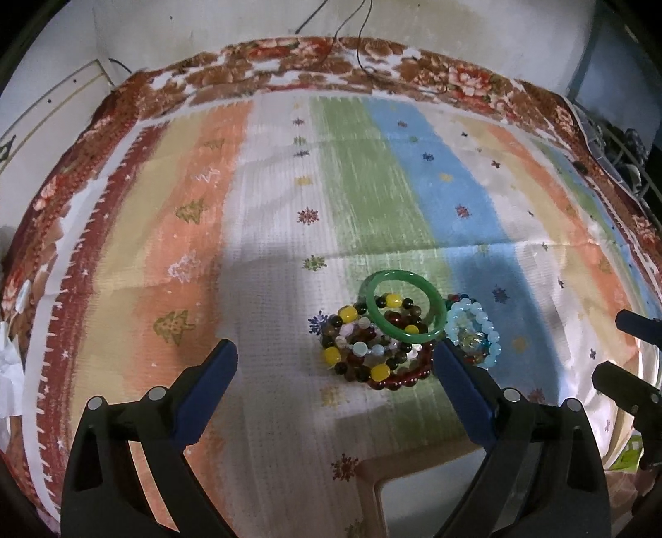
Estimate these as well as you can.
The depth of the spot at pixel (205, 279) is 0.213 metres.
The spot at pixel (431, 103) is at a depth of 0.490 metres.
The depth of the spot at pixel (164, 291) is 0.202 metres.
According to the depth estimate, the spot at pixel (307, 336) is 0.197 metres from the camera.
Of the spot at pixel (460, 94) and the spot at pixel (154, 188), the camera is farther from the spot at pixel (460, 94).
